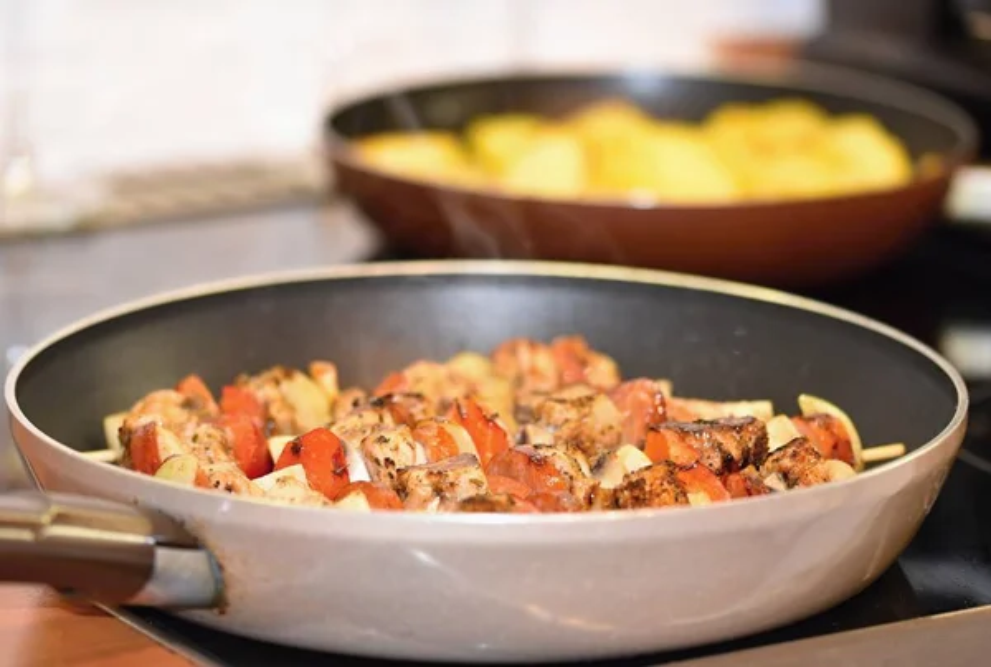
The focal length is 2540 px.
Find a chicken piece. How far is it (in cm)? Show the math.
Pixel: (711, 443)
Endpoints: (646, 443), (767, 443)
Size in pixels = 767 − 646 = 121 px
Real size ≈ 3.7 cm
Distance from the camera = focal length × real size ÷ size in pixels = 2540 × 3.7 ÷ 121 = 77.7 cm
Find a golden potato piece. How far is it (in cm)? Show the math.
Pixel: (668, 169)
Endpoints: (598, 164), (732, 174)
Size in pixels = √((732 − 598)² + (174 − 164)²) = 134 px
Real size ≈ 5.8 cm
Distance from the camera = focal length × real size ÷ size in pixels = 2540 × 5.8 ÷ 134 = 109.9 cm
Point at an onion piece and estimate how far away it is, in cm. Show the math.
Pixel: (725, 408)
Endpoints: (669, 402), (773, 411)
Size in pixels = √((773 − 669)² + (411 − 402)²) = 104 px
Real size ≈ 3.4 cm
Distance from the camera = focal length × real size ÷ size in pixels = 2540 × 3.4 ÷ 104 = 83.0 cm
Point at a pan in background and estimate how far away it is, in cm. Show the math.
Pixel: (656, 227)
Endpoints: (334, 172), (948, 182)
Size in pixels = √((948 − 334)² + (182 − 172)²) = 614 px
Real size ≈ 25.5 cm
Distance from the camera = focal length × real size ÷ size in pixels = 2540 × 25.5 ÷ 614 = 105.5 cm
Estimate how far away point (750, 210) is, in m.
1.012
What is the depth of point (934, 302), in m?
1.096
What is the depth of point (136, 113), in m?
1.435
